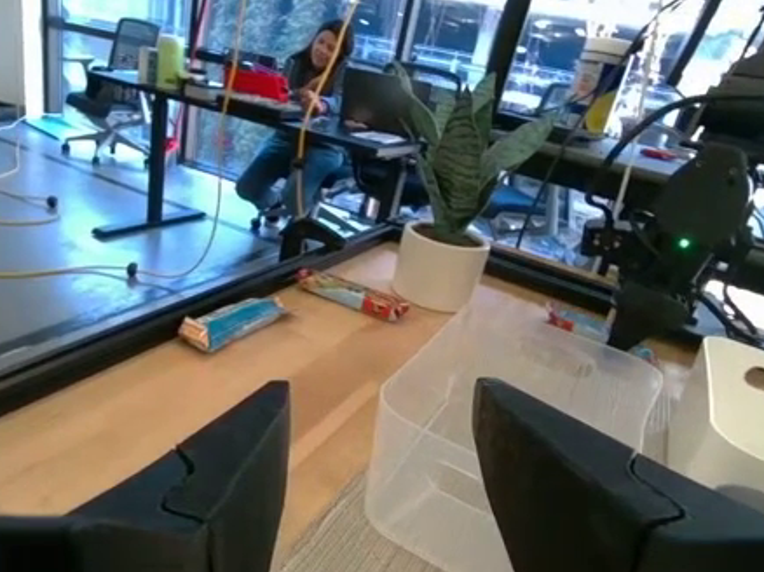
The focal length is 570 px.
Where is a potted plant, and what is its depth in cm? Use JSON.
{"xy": [466, 161], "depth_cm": 58.1}
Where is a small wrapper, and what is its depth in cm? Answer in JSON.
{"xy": [210, 332], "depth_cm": 45.7}
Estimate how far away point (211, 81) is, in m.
2.52
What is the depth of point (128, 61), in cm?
350.6
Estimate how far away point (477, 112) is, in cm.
56.2
